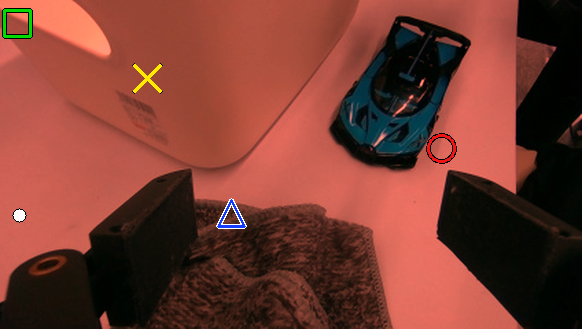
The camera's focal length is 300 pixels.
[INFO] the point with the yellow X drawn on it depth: 0.132 metres
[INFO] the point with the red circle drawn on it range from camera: 0.231 metres
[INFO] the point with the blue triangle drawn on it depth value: 0.166 metres
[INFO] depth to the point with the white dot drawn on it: 0.181 metres
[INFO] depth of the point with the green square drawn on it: 0.155 metres
